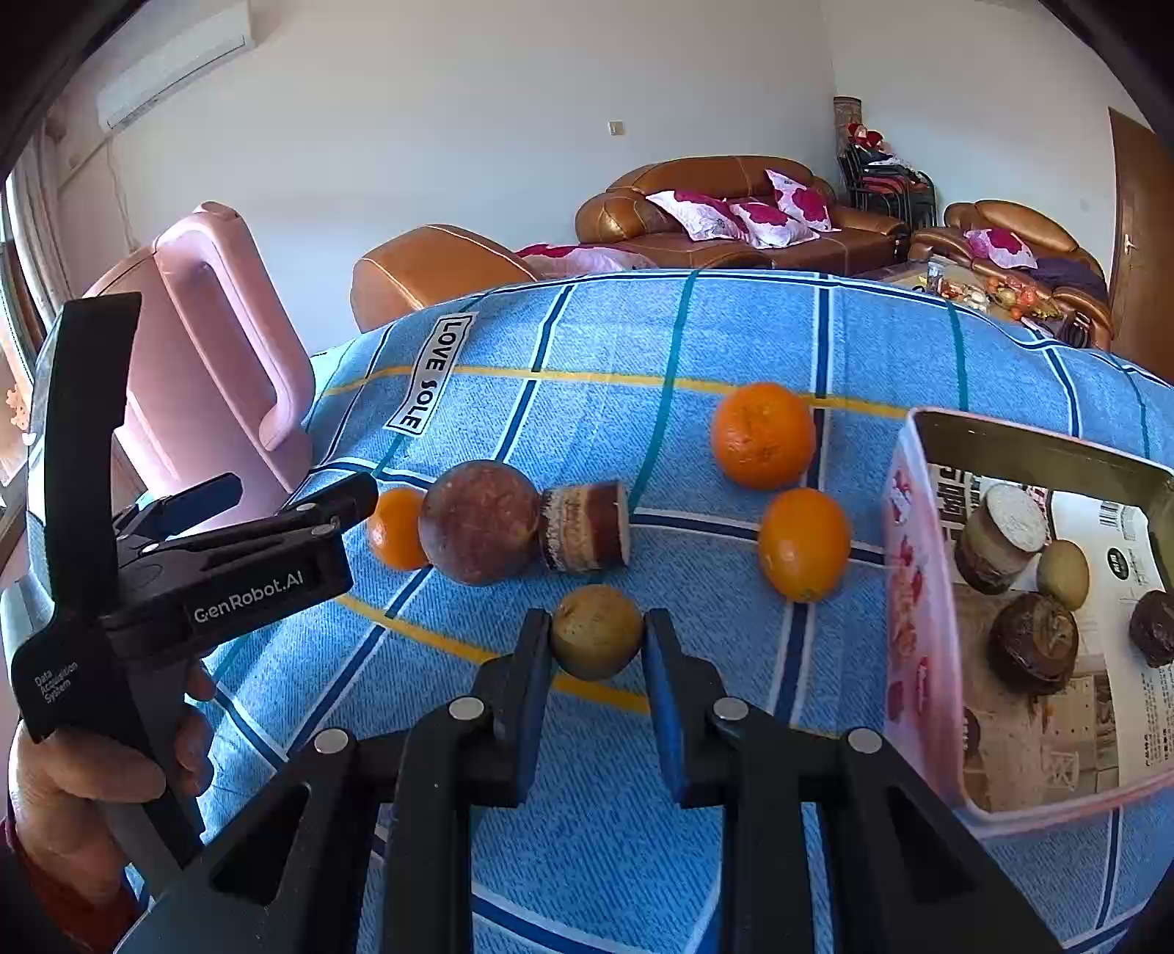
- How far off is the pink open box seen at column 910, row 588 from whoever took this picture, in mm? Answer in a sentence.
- The depth of the pink open box seen at column 910, row 588 is 114 mm.
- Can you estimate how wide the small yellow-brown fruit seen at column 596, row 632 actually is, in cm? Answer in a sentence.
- The estimated width of the small yellow-brown fruit seen at column 596, row 632 is 2.3 cm.
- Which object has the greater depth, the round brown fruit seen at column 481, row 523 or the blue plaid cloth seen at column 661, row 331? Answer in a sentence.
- Between the round brown fruit seen at column 481, row 523 and the blue plaid cloth seen at column 661, row 331, the one lying at greater depth is the blue plaid cloth.
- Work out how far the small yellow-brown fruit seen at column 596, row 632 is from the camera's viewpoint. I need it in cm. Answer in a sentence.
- The small yellow-brown fruit seen at column 596, row 632 lies at roughly 10.6 cm from the camera.
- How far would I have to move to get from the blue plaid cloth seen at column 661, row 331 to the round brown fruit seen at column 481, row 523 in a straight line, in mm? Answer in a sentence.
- The 3D distance between the blue plaid cloth seen at column 661, row 331 and the round brown fruit seen at column 481, row 523 comes to 147 mm.
